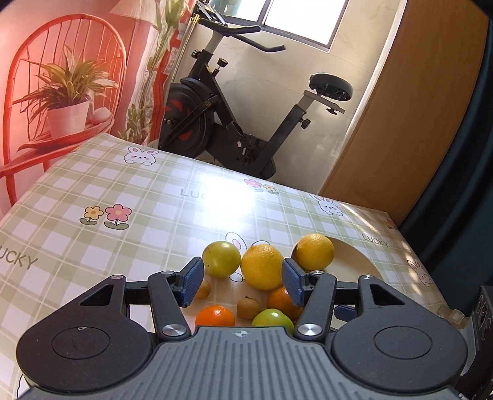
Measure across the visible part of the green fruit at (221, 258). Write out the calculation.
Physical span ≈ 4.5 cm
Edges: (217, 241), (226, 277)
Span in pixels = √((226 - 217)² + (277 - 241)²) = 37 px
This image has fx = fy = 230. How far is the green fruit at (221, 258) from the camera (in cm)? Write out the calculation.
Distance from the camera = focal length × physical span / span in pixels = 230 × 4.5 / 37 = 28.0 cm
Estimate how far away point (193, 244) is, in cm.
31.7
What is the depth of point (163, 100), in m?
1.060
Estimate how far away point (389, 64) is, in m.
0.479
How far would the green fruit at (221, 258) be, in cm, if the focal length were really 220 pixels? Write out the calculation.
Distance from the camera = focal length × physical span / span in pixels = 220 × 4.5 / 37 = 26.8 cm
